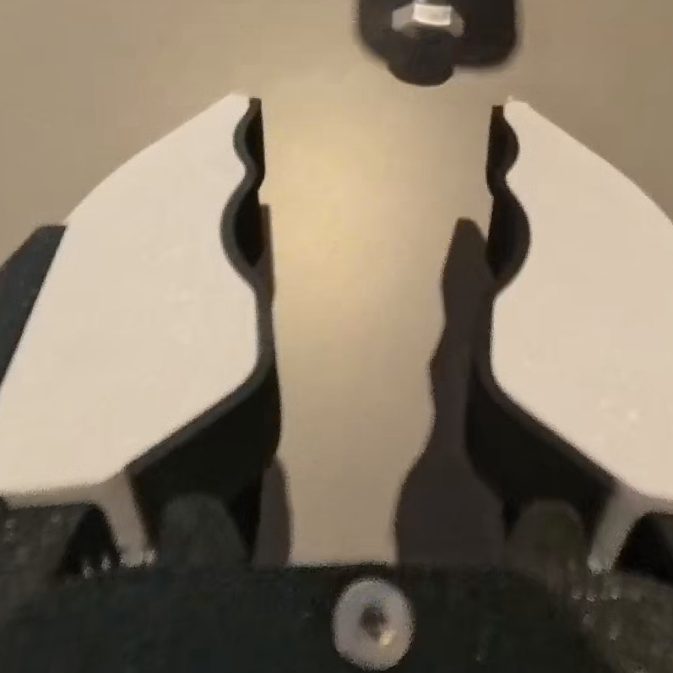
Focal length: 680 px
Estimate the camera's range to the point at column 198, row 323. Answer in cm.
It's about 8.2cm away.
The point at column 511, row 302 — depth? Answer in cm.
Roughly 8.2cm from the viewpoint.
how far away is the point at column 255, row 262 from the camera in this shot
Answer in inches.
Roughly 6.4in.
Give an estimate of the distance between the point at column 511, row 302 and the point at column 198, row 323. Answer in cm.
Around 3.7cm, point to point.
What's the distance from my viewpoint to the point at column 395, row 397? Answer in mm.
The camera is 173mm from the point at column 395, row 397.
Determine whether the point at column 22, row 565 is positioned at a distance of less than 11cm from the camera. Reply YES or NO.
YES
